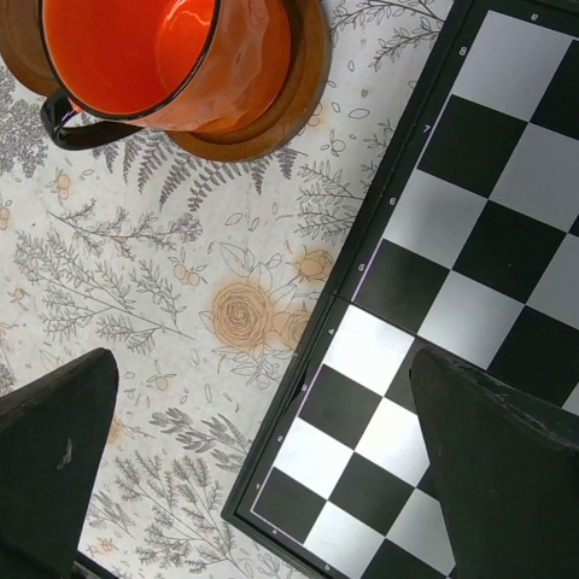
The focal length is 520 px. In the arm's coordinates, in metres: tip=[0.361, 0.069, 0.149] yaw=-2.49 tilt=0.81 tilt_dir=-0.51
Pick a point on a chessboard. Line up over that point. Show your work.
Chessboard: at (557, 250)
Going straight down, the gripper lands at: (361, 296)
Offset right in the image ~ 0.086 m
Offset up in the image ~ 0.025 m
Image right, in the arm's axes = (cos(yaw), sin(yaw)) = (cos(-2.49), sin(-2.49)) = (-0.795, -0.606)
Image up, in the arm's axes = (-sin(yaw), cos(yaw)) = (0.606, -0.795)
Move = offset right * image right + offset up * image up = 0.086 * (-0.795, -0.606) + 0.025 * (0.606, -0.795) = (-0.053, -0.072) m
Target = tip + move = (0.361, 0.069) + (-0.053, -0.072) = (0.308, -0.003) m
Length of the move = sqrt((-0.053)**2 + (-0.072)**2) = 0.089 m
Lined up to begin with (within 0.02 m)? 0.089 >= 0.02, so no
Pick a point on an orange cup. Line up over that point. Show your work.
Orange cup: at (170, 65)
Going straight down, the gripper lands at: (361, 296)
Offset right in the image ~ -0.110 m
Offset up in the image ~ 0.123 m
Image right, in the arm's axes = (cos(yaw), sin(yaw)) = (cos(-2.49), sin(-2.49)) = (-0.795, -0.606)
Image up, in the arm's axes = (-sin(yaw), cos(yaw)) = (0.606, -0.795)
Move = offset right * image right + offset up * image up = -0.110 * (-0.795, -0.606) + 0.123 * (0.606, -0.795) = (0.162, -0.031) m
Target = tip + move = (0.361, 0.069) + (0.162, -0.031) = (0.523, 0.038) m
Length of the move = sqrt(0.162**2 + (-0.031)**2) = 0.165 m
Lined up to begin with (within 0.02 m)? 0.165 >= 0.02, so no
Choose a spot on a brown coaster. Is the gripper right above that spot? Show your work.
Brown coaster: at (249, 144)
Going straight down, the gripper lands at: (361, 296)
Offset right in the image ~ -0.064 m
Offset up in the image ~ 0.079 m
Image right, in the arm's axes = (cos(yaw), sin(yaw)) = (cos(-2.49), sin(-2.49)) = (-0.795, -0.606)
Image up, in the arm's axes = (-sin(yaw), cos(yaw)) = (0.606, -0.795)
Move = offset right * image right + offset up * image up = -0.064 * (-0.795, -0.606) + 0.079 * (0.606, -0.795) = (0.099, -0.024) m
Target = tip + move = (0.361, 0.069) + (0.099, -0.024) = (0.460, 0.045) m
Length of the move = sqrt(0.099**2 + (-0.024)**2) = 0.102 m
Lined up (within 0.02 m)? 0.102 >= 0.02, so no
